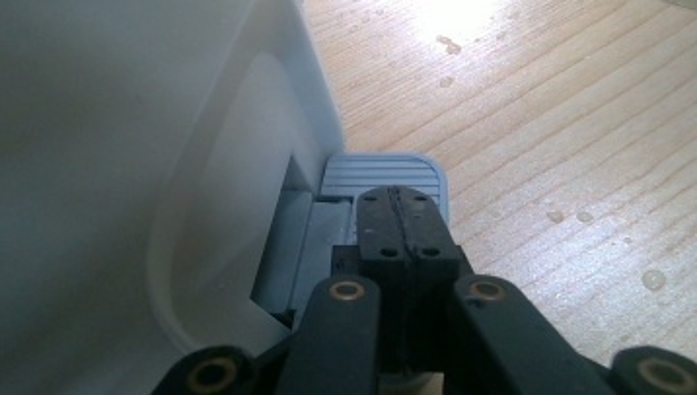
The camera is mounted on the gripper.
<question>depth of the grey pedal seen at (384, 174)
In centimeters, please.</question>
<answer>Around 11.9 centimeters</answer>
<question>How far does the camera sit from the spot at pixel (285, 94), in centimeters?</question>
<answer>Around 10.7 centimeters</answer>
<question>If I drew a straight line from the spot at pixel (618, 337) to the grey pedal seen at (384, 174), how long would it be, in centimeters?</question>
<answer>Around 7.1 centimeters</answer>
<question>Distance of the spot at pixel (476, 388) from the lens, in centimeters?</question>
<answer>Around 6.3 centimeters</answer>
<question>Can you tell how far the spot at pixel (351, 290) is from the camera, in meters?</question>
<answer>Around 0.072 meters</answer>
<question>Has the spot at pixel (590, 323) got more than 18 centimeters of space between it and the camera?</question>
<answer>No</answer>
